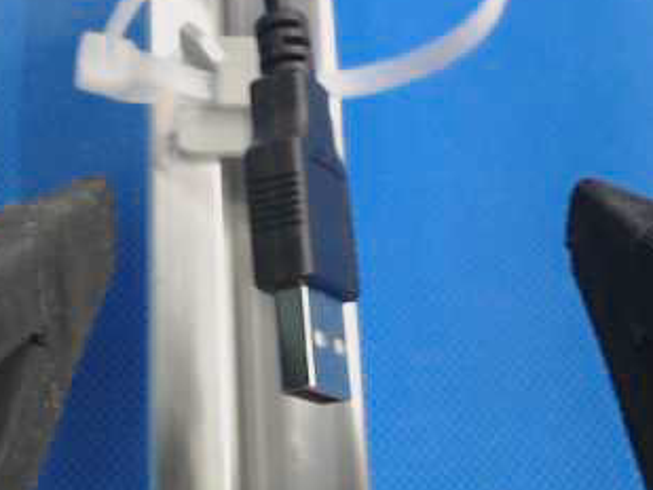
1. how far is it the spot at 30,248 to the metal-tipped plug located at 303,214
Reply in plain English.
Somewhere around 34 mm.
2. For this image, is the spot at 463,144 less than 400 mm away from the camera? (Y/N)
Y
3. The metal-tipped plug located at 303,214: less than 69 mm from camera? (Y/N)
N
